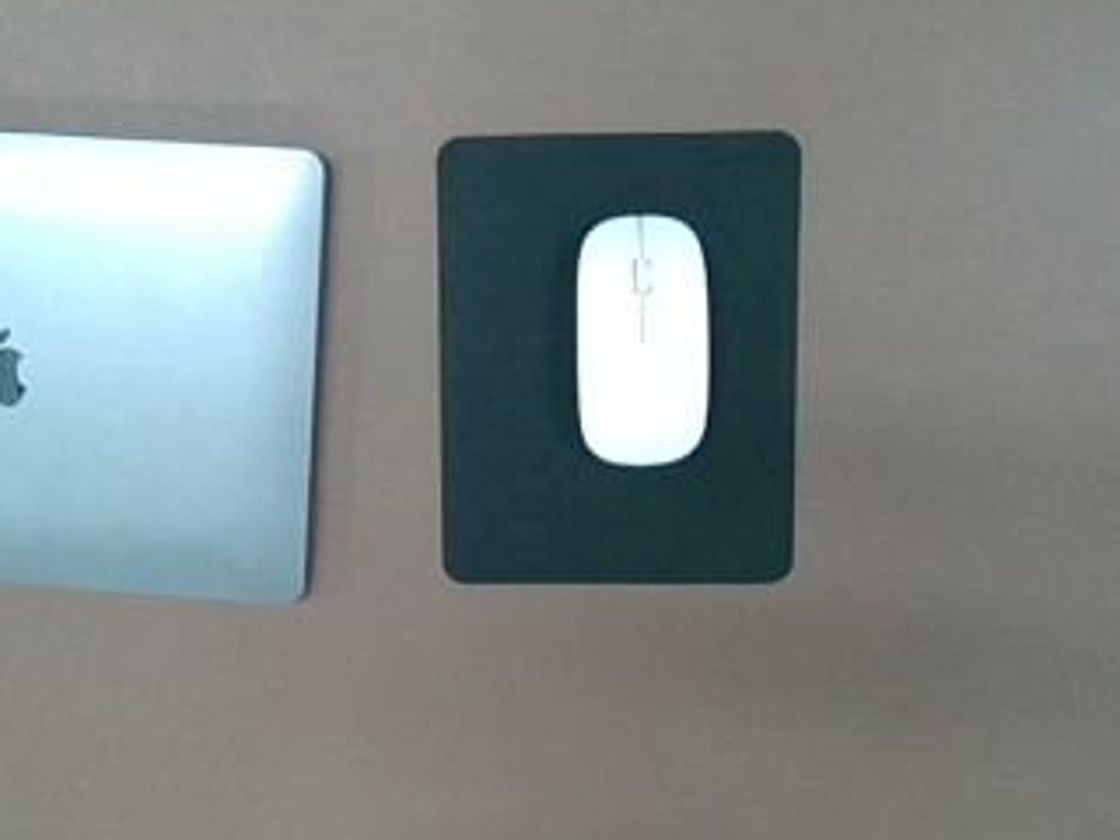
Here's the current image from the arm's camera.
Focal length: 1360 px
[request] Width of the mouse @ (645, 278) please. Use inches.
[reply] roughly 2.2 in
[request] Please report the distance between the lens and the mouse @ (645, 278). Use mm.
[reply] roughly 593 mm
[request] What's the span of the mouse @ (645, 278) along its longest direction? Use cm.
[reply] roughly 11.2 cm
